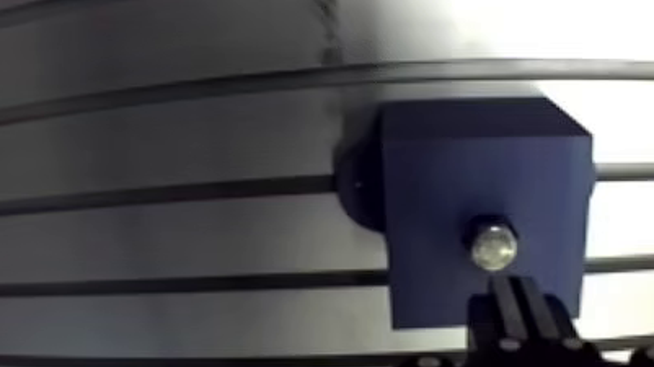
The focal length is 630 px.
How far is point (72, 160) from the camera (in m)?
0.280
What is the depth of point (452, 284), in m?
0.232
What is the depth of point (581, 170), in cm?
21.6
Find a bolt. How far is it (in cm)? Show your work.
Location: (493, 242)
Edge pixels: (470, 247), (517, 247)
Apparent size = 517 - 470 = 47 px
True size ≈ 1.7 cm
Distance from the camera = focal length · true size / apparent size = 630 · 1.7 / 47 = 22.8 cm
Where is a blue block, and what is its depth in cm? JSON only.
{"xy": [433, 190], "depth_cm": 21.8}
